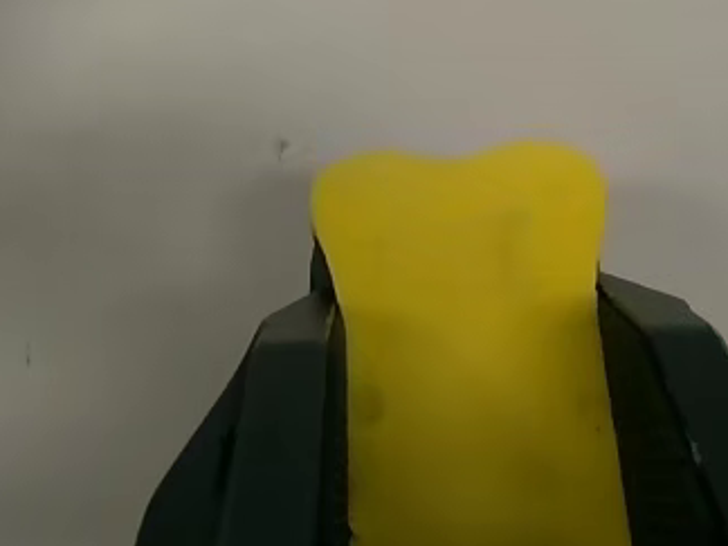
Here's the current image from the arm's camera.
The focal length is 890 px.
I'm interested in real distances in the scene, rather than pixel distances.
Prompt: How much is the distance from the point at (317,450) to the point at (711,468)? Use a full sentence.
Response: The point at (317,450) and the point at (711,468) are 0.030 m apart.

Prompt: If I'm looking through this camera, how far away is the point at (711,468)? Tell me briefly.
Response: The point at (711,468) is at a depth of 0.066 m.

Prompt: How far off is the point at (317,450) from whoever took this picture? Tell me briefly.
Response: The point at (317,450) is at a depth of 0.068 m.

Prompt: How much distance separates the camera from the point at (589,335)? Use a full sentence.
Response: The photo places the point at (589,335) at a depth of 0.091 m.

